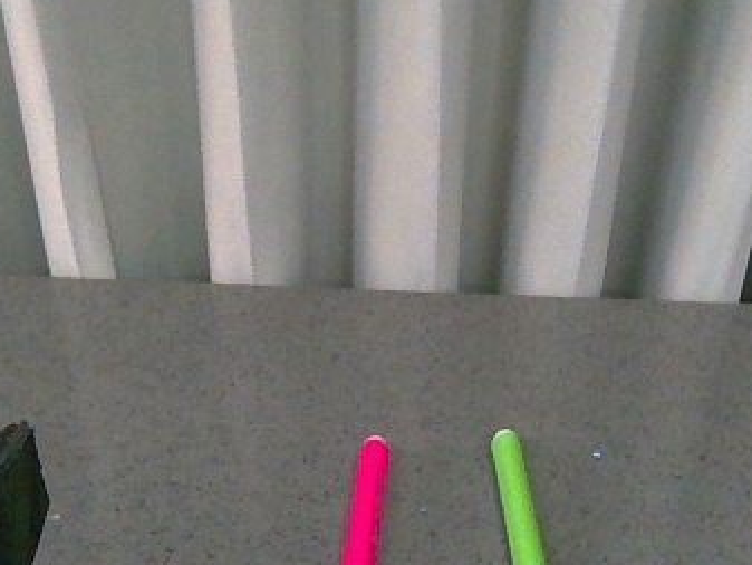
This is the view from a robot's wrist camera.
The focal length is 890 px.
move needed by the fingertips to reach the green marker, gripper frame 3.3 in right, 10.2 in down, 8.2 in forward
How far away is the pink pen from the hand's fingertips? 13.3 in
